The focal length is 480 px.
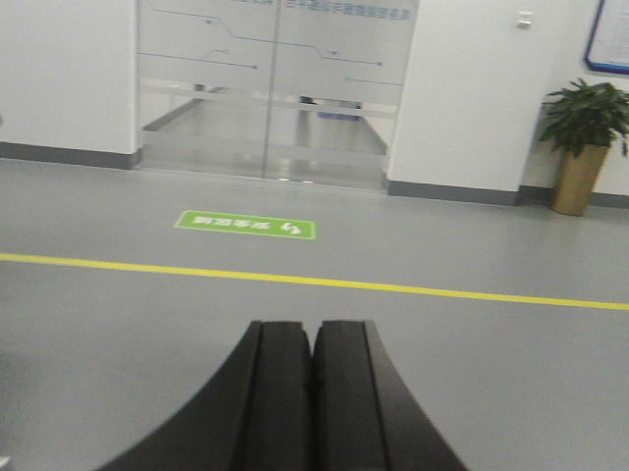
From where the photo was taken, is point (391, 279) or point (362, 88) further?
point (362, 88)

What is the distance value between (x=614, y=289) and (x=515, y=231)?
2.444 ft

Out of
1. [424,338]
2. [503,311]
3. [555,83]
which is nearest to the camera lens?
[424,338]

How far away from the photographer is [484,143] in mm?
3471

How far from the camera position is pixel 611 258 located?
2.818m

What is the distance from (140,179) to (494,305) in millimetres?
2353

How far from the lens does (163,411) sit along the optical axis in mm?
1346

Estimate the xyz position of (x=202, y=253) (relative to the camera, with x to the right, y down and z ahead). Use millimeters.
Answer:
(-492, 192, 2316)

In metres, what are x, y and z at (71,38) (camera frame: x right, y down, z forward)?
(-1.536, -1.147, 3.188)

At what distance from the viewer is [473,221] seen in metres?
3.190

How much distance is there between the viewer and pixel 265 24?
10.597ft

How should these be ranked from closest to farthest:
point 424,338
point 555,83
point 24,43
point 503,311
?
point 424,338
point 503,311
point 24,43
point 555,83

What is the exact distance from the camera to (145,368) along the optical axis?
150.7 cm

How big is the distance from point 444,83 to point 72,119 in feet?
8.430

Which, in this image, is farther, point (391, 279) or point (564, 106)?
point (564, 106)

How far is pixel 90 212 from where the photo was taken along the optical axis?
2645mm

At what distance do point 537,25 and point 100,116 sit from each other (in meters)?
2.998

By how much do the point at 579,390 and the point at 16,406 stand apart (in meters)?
1.728

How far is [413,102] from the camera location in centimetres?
338.0

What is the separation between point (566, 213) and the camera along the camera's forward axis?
3594 millimetres

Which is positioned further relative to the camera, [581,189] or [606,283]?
[581,189]

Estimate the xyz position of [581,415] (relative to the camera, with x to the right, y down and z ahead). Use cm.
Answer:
(85.5, 63.0, 151.7)

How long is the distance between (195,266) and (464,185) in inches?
87.02
